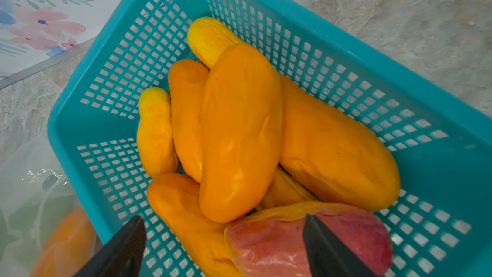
Q: To reach the teal basket at column 457, row 221 from the image centre, should the gripper move away from or towards the image's left edge?
A: away from
Q: If the camera pans left, will the teal basket at column 457, row 221 drift toward the middle of the frame?
A: no
